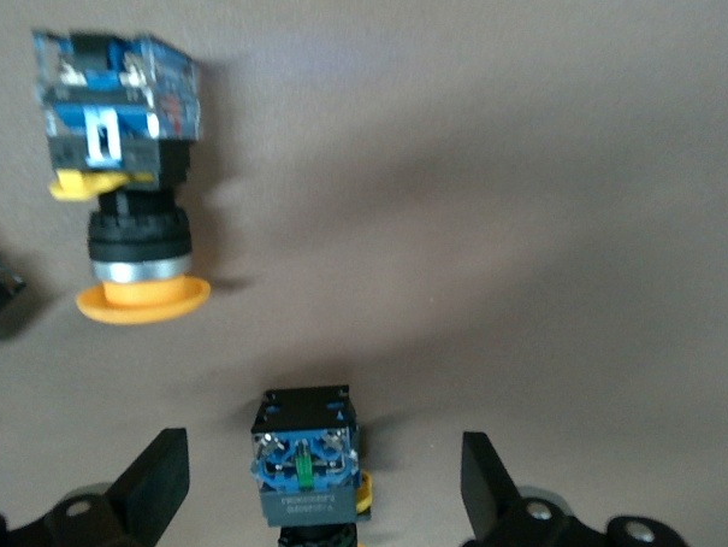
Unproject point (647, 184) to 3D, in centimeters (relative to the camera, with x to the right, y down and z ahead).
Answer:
(9.8, -3.1, 16.0)

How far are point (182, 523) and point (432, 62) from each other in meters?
0.207

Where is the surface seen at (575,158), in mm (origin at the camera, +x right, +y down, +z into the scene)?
(72, -39, 157)

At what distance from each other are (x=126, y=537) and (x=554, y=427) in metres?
0.156

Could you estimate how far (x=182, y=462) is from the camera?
0.145m

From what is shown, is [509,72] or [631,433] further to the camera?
[631,433]

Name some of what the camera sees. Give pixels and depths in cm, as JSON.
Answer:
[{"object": "yellow-capped button", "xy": [306, 463], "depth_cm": 15.6}]

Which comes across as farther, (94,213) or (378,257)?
(378,257)

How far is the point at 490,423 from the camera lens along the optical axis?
0.185 meters

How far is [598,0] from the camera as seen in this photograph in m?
0.144

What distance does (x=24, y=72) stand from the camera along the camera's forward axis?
0.487 ft

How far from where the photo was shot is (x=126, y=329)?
0.567 ft

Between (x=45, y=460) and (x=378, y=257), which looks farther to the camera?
(x=45, y=460)

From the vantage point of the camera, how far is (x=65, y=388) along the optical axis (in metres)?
0.179

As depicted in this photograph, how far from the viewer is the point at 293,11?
14.4cm

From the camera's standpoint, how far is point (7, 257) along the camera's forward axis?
165mm

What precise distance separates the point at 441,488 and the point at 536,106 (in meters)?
0.152

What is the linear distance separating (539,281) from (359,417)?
8.6 centimetres
